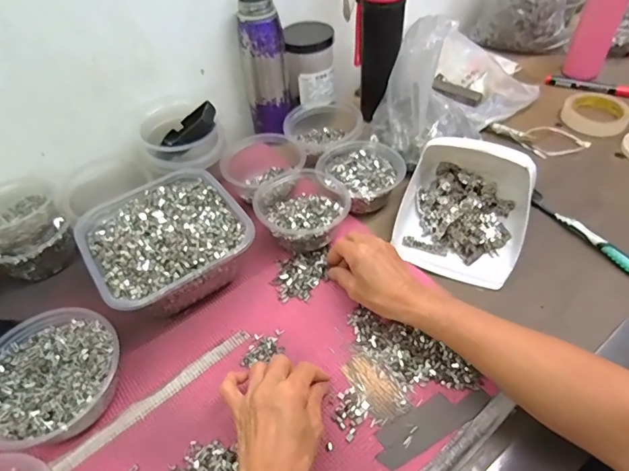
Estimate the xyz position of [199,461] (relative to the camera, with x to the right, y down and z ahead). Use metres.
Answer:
(-0.105, 0.206, 0.395)

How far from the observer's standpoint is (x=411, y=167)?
63.6 centimetres

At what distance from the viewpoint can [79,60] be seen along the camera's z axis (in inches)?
21.22

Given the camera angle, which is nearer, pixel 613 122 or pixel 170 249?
pixel 170 249

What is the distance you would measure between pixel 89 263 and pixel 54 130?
0.208m

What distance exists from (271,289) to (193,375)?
5.07 inches

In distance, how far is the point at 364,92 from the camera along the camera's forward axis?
2.403 ft

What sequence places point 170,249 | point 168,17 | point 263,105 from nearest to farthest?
point 170,249 → point 168,17 → point 263,105

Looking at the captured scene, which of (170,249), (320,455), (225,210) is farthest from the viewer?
(225,210)

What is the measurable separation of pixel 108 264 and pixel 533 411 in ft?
1.459

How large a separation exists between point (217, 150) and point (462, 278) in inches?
14.67

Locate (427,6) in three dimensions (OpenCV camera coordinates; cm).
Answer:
(24.1, -49.1, 93.0)

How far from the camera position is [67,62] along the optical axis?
0.532 metres

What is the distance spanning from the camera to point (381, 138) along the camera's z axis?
2.145 ft

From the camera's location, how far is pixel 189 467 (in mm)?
394

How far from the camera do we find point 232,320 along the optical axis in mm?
496

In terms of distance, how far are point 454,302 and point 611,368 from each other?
0.134 metres

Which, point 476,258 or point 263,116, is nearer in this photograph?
point 476,258

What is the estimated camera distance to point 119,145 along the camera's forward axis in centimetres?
60.8

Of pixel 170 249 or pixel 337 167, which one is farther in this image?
pixel 337 167

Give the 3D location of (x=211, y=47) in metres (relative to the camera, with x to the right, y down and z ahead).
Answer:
(-0.151, -0.275, 0.635)

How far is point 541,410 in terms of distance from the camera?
1.209ft

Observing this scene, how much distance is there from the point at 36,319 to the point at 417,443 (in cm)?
39.7
